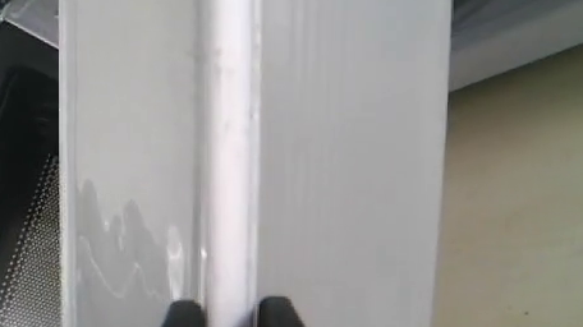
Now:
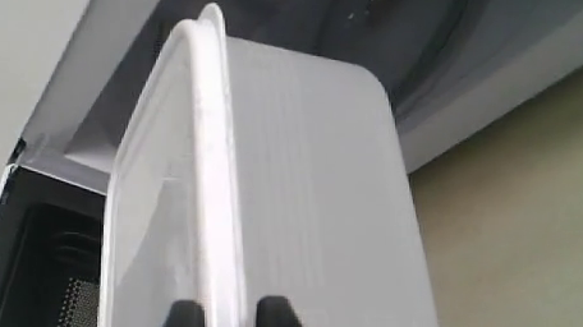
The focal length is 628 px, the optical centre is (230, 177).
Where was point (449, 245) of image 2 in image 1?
[451, 184]
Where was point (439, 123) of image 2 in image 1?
[476, 56]
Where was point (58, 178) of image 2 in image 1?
[44, 40]
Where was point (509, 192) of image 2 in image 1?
[529, 142]
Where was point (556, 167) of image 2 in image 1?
out of view
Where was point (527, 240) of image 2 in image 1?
[539, 196]
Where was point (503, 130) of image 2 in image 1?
[535, 75]
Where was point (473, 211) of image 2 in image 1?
[485, 154]
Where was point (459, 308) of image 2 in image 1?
[451, 249]
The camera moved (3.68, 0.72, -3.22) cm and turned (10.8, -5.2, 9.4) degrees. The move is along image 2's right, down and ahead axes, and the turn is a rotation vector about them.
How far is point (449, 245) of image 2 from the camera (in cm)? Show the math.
Match in image 1: (451, 184)
Lens distortion: small
With the camera's turn undone = (451, 184) rotated by (-10.8, 5.2, -9.4) degrees = (529, 263)
Parallax in x = 529 - 449 = 80 px
Pixels from centre = 529 - 230 = 299 px
Depth = (focal length × move right - pixels from centre × move ahead) / parallax = (628 × 3.68 - 299 × (-3.22)) / 80 = (2311.04 - (-962.78)) / 80 = 3273.82 / 80 = 40.9 cm
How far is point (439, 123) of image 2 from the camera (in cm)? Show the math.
Match in image 1: (476, 56)
Lens distortion: small
With the camera's turn undone = (476, 56) rotated by (-10.8, 5.2, -9.4) degrees = (523, 129)
Parallax in x = 523 - 439 = 84 px
Pixels from centre = 523 - 230 = 293 px
Depth = (focal length × move right - pixels from centre × move ahead) / parallax = (628 × 3.68 - 293 × (-3.22)) / 84 = (2311.04 - (-943.46)) / 84 = 3254.5 / 84 = 38.7 cm
